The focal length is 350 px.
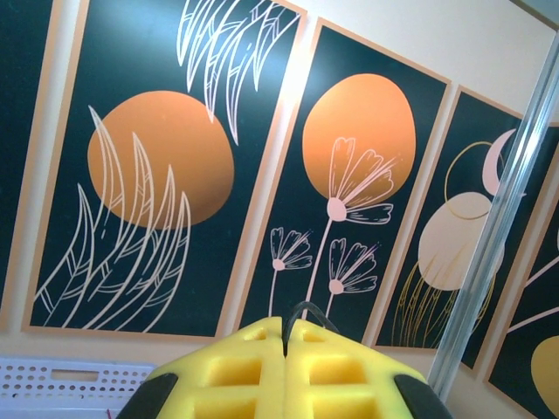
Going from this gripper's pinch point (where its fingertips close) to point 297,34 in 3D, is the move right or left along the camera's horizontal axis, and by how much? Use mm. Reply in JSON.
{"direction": "right", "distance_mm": 32}

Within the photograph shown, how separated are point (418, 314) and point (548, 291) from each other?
0.894 feet

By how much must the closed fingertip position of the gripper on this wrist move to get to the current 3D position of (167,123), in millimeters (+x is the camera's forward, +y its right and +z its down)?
(458, -178, -175)

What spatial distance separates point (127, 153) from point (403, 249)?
60.0 centimetres

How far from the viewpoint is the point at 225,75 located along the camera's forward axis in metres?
0.565

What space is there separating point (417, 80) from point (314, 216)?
34.3 cm

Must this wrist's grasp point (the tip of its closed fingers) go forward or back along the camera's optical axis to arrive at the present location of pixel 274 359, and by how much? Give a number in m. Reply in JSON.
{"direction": "back", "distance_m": 0.024}

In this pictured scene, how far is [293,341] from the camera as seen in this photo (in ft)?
0.254

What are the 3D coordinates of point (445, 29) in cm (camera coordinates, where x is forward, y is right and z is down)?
(68.5, 33.7, -36.5)

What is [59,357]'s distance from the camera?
57.3 centimetres

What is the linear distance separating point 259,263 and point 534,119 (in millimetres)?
720

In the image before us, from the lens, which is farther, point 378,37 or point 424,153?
point 424,153

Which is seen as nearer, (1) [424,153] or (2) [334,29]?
(2) [334,29]

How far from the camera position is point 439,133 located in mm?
741

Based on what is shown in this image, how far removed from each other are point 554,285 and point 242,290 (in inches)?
25.81

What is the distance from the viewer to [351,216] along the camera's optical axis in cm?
71.2

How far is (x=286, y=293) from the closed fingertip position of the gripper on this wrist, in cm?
62.2

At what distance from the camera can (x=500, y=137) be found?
0.804 meters

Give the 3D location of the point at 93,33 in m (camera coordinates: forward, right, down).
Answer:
(0.490, -0.264, -0.255)

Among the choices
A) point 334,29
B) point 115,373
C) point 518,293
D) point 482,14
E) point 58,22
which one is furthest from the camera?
point 518,293

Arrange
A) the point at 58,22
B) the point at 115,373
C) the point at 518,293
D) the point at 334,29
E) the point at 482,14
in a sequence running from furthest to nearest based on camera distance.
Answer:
the point at 518,293, the point at 482,14, the point at 334,29, the point at 115,373, the point at 58,22

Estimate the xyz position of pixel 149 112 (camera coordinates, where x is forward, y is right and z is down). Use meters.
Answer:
(0.539, -0.201, -0.156)

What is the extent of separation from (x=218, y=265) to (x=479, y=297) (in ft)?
2.157

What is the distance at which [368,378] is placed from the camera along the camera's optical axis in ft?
0.212

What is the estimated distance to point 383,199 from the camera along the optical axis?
2.393 feet

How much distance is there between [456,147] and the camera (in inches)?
30.12

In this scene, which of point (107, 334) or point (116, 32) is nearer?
point (116, 32)
